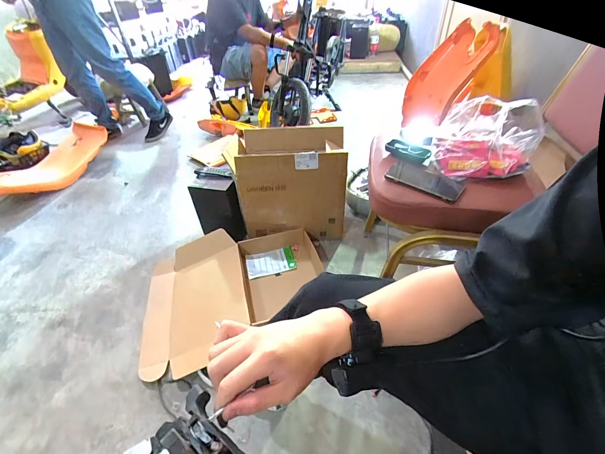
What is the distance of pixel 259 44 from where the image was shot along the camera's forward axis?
6.202ft

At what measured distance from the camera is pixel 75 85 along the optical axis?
6.497 ft

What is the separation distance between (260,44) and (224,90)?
75.9 cm

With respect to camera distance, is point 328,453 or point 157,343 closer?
point 328,453

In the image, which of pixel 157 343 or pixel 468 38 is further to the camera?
pixel 468 38

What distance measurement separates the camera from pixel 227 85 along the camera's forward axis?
2487mm

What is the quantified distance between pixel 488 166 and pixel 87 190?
1.911 meters

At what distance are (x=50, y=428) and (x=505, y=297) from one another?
41.63 inches

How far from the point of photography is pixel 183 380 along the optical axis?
832 millimetres

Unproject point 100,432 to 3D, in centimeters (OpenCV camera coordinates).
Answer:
(-50.5, 51.3, 74.9)

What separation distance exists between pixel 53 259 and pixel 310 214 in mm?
1087

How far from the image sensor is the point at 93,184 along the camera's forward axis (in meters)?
1.721

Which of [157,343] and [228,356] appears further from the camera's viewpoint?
[157,343]

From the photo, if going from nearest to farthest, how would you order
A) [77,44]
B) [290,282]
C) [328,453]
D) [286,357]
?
1. [286,357]
2. [328,453]
3. [290,282]
4. [77,44]

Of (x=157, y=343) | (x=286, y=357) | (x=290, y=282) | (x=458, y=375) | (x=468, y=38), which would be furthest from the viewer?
(x=468, y=38)

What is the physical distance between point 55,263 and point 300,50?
1836mm

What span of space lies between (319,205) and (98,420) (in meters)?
0.909

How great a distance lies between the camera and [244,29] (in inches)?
64.95

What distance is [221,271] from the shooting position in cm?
108.1

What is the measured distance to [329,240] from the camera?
1.267 metres

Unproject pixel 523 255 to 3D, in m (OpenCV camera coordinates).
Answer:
(0.236, 0.030, 0.319)

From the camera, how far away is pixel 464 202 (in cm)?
63.1

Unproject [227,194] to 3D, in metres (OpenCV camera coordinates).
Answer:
(-0.268, -0.117, 1.074)
